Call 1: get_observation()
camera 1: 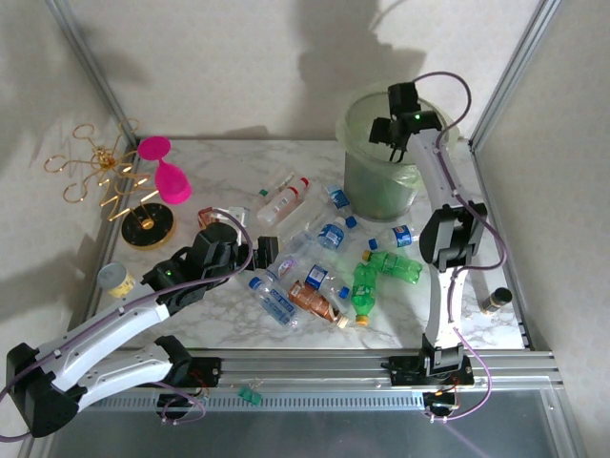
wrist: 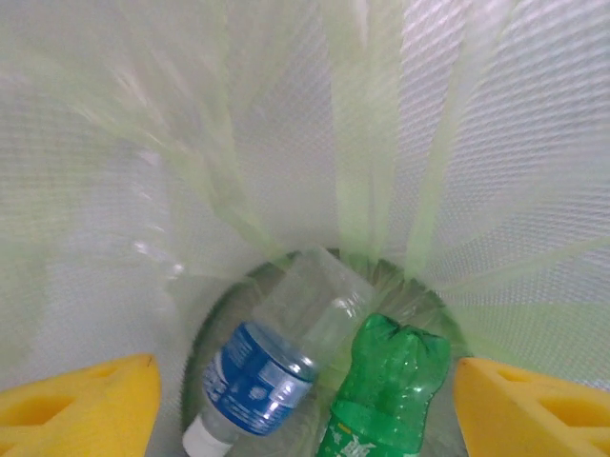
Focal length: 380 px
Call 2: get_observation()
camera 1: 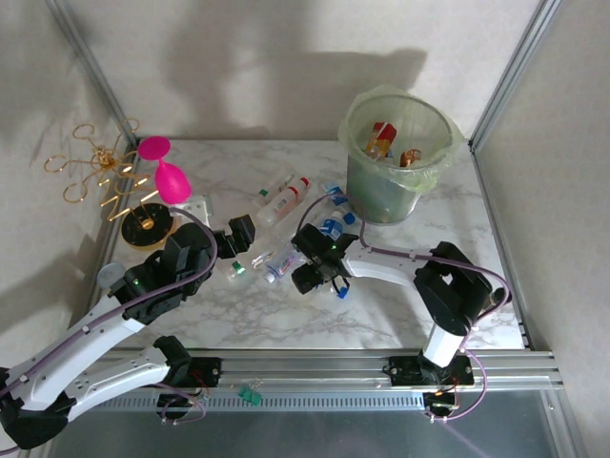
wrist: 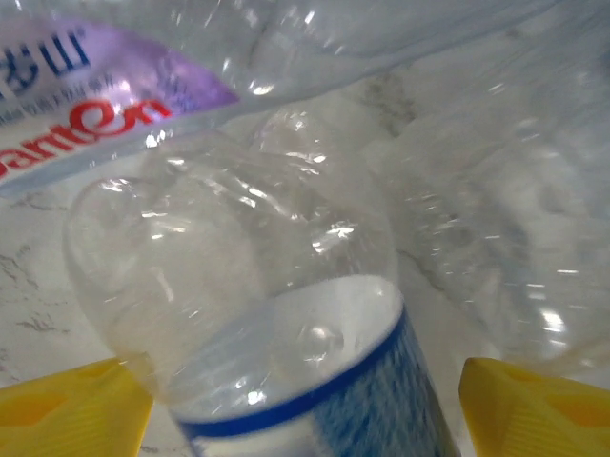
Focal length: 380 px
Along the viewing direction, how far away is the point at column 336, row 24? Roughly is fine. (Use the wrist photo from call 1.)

3 inches

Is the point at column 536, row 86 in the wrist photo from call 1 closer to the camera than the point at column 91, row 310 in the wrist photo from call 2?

yes

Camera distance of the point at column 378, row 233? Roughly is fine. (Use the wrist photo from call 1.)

8 inches

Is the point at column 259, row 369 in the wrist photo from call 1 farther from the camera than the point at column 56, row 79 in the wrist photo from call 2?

yes

